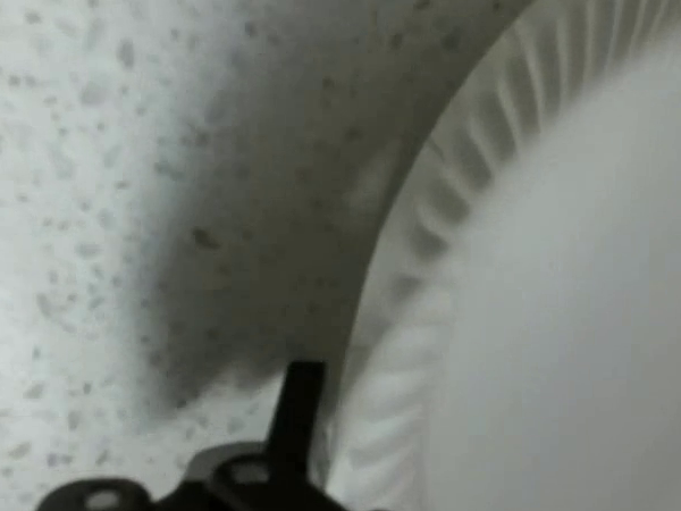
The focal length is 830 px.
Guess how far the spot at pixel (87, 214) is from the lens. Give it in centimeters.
12
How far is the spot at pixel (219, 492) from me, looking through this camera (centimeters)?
11
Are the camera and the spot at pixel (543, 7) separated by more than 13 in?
no
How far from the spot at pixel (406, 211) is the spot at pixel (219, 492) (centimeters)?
6
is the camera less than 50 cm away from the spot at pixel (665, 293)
yes
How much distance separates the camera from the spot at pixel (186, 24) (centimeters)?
12
